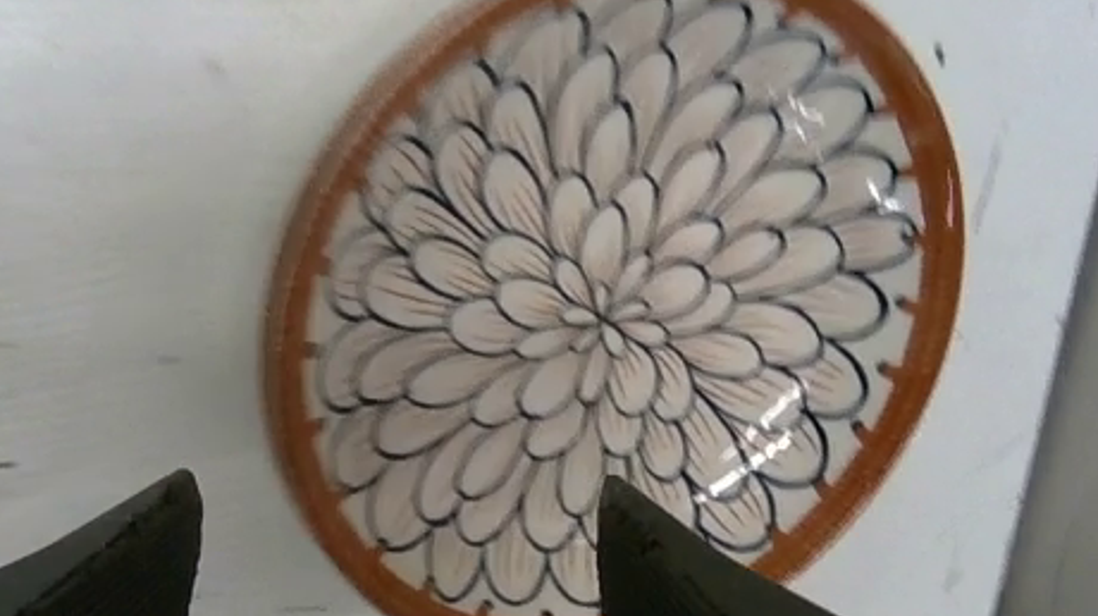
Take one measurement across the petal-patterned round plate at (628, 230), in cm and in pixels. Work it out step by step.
Real size ≈ 21.1 cm
Edge pixels: (277, 449), (948, 144)
Size in the image = √((948 − 277)² + (449 − 144)²) = 737 px
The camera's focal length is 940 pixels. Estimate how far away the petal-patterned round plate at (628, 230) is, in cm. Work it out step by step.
Distance from the camera = focal length × real size / size in the image = 940 × 21.1 / 737 = 26.9 cm
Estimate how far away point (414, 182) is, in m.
0.241
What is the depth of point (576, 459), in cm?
29.7
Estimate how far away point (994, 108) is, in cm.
32.1
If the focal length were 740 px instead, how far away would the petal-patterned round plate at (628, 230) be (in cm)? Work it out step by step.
Distance from the camera = focal length × real size / size in the image = 740 × 21.1 / 737 = 21.2 cm
